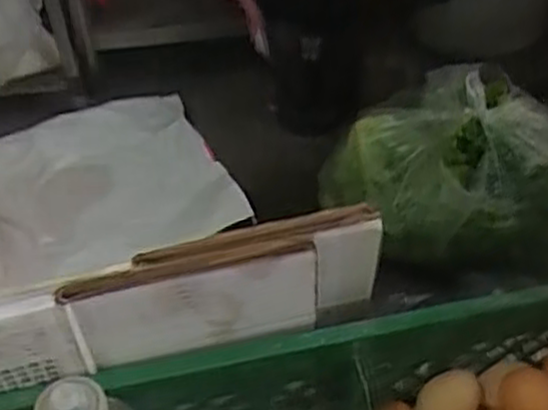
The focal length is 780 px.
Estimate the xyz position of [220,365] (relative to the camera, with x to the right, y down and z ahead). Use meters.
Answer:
(-0.036, 0.110, 0.531)

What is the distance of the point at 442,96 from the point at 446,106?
3.1 centimetres

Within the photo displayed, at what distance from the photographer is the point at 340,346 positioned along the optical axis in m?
0.544

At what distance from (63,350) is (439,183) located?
95.7cm

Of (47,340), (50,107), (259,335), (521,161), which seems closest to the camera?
(47,340)

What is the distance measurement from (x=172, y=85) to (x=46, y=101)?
0.286 m

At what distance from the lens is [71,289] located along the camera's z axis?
482 mm

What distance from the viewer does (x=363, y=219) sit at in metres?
0.515

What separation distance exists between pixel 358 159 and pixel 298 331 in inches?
33.29

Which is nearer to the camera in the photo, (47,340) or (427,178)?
(47,340)

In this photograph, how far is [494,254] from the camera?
143.5 centimetres

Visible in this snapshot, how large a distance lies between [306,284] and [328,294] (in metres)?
0.054

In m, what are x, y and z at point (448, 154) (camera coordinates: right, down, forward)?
(0.305, -0.089, 1.349)

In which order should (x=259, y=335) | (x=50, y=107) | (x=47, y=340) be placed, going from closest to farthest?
(x=47, y=340) < (x=259, y=335) < (x=50, y=107)

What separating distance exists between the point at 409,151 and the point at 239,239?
91.9 cm

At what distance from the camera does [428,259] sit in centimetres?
141.9

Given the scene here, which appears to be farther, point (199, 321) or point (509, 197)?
point (509, 197)

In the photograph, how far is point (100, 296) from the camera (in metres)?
0.483

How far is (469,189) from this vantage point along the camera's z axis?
4.452 ft

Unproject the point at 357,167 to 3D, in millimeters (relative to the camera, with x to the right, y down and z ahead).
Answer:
(146, -66, 1362)

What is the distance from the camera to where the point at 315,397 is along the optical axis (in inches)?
23.63

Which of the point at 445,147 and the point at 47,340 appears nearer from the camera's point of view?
the point at 47,340

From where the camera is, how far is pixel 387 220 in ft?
4.458
